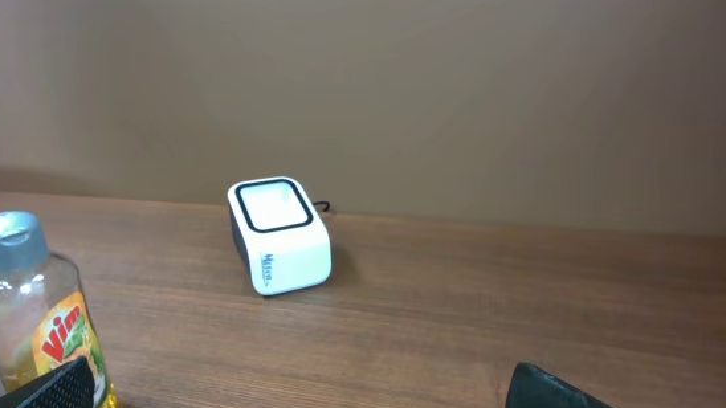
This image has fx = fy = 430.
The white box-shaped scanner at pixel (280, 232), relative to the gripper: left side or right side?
Left, that's it.

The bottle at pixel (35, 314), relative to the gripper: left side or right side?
Left, that's it.

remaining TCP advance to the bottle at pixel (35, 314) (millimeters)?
Looks like 128 mm.

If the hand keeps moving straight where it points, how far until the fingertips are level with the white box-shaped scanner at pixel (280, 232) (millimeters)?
The white box-shaped scanner at pixel (280, 232) is 330 mm ahead.

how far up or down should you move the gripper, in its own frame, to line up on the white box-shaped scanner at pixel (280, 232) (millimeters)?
For the arm to point straight at the white box-shaped scanner at pixel (280, 232), its up/down shift in the gripper's own frame is 120 mm down.

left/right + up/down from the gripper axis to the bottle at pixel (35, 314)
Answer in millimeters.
To center the bottle at pixel (35, 314) on the tool axis, the gripper moves 153 mm left and 77 mm down.

